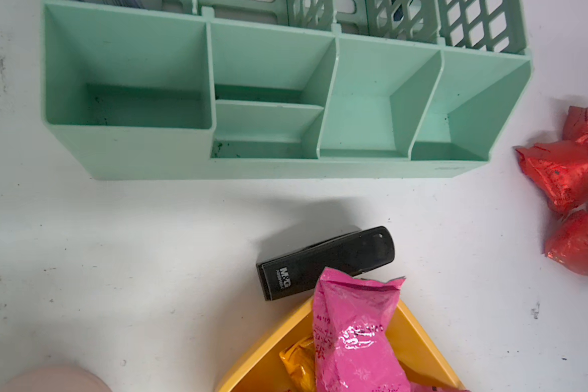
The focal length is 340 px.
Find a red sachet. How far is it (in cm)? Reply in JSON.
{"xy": [559, 165], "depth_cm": 33.3}
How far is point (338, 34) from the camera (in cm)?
21.5
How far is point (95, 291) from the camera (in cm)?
24.3
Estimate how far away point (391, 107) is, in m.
0.293
